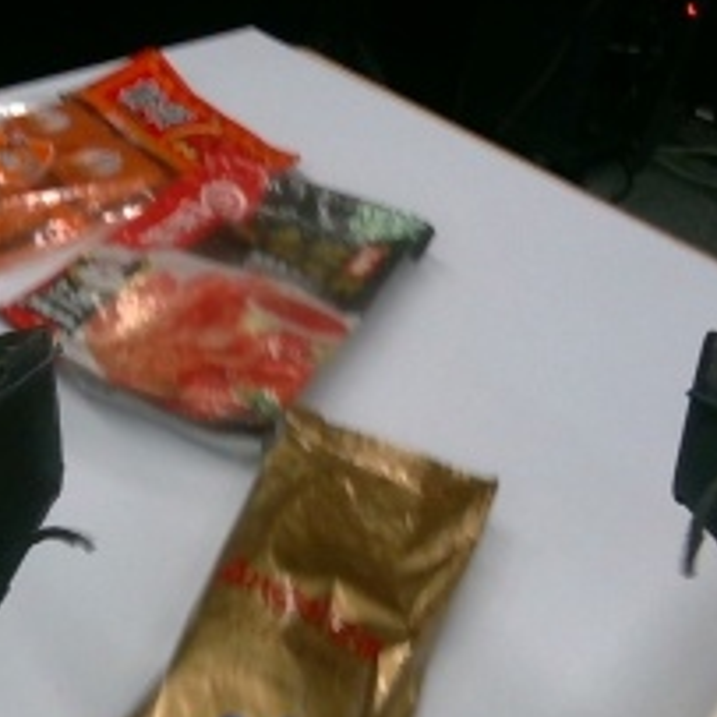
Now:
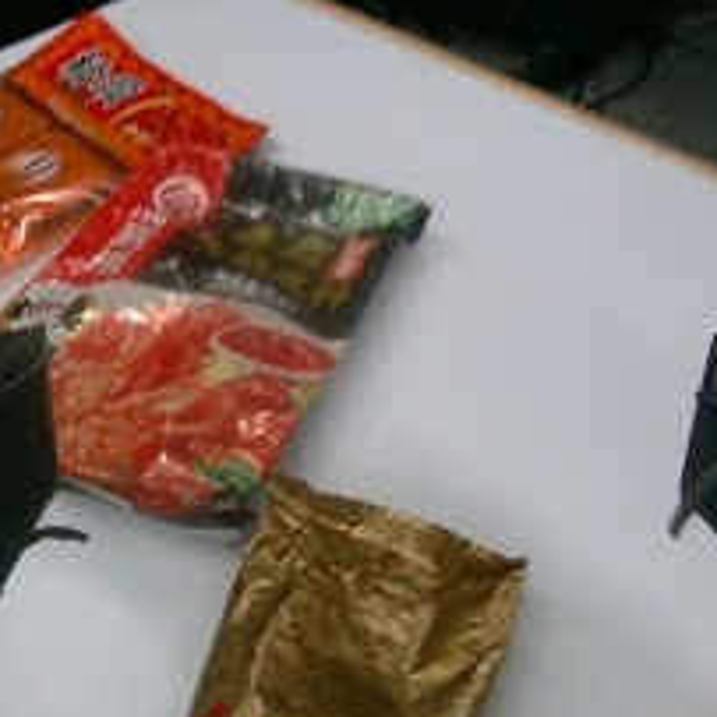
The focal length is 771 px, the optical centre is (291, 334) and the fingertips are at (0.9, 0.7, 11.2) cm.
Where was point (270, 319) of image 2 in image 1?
[297, 293]
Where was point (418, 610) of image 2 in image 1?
[405, 520]
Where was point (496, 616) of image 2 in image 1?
[469, 524]
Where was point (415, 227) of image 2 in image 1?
[419, 247]
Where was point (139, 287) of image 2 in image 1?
[187, 257]
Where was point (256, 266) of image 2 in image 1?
[285, 255]
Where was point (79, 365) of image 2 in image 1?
[134, 309]
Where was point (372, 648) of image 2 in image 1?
[367, 541]
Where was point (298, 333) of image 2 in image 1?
[319, 306]
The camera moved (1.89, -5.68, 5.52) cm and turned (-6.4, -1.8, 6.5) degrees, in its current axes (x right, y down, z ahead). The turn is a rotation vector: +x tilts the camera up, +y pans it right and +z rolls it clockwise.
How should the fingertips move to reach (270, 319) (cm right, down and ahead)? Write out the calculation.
Same point in image 1: (297, 293)
Lens distortion: small
Corrected for the turn = (297, 293) rotated by (6.4, 1.8, -6.5) degrees = (312, 204)
Disparity in y = 204 - 319 = -115 px
Pixels from centre = 204 - 334 = -130 px
Depth = (focal length · move down - pixels from centre · move ahead) / disparity = (771 · (-5.68) - (-130) · 5.52) / (-115) = (-4379.28 - (-717.6)) / (-115) = -3661.68 / (-115) = 31.8 cm
Right of the camera = (x - centre x) · depth / focal length = (270 - 291) · 31.8 / 771 = -0.9 cm
Down from the camera = (y - centre y) · depth / focal length = (319 - 334) · 31.8 / 771 = -0.6 cm
From the fingertips = (right, down, depth) - fingertips = (-0.9, -0.6, 31.8) - (0.9, 0.7, 11.2) = (-1.8, -1.3, 20.6) cm
Between the fingers? no
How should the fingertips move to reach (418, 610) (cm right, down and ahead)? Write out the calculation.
Same point in image 1: (405, 520)
Lens distortion: small
Corrected for the turn = (405, 520) rotated by (6.4, 1.8, -6.5) degrees = (443, 417)
Disparity in y = 417 - 610 = -193 px
Pixels from centre = 417 - 334 = 83 px
Depth = (focal length · move down - pixels from centre · move ahead) / disparity = (771 · (-5.68) - 83 · 5.52) / (-193) = (-4379.28 - 458.16) / (-193) = -4837.44 / (-193) = 25.1 cm
Right of the camera = (x - centre x) · depth / focal length = (418 - 291) · 25.1 / 771 = 4.1 cm
Down from the camera = (y - centre y) · depth / focal length = (610 - 334) · 25.1 / 771 = 9.0 cm
From the fingertips = (right, down, depth) - fingertips = (4.1, 9.0, 25.1) - (0.9, 0.7, 11.2) = (3.2, 8.3, 13.9) cm
Between the fingers? no
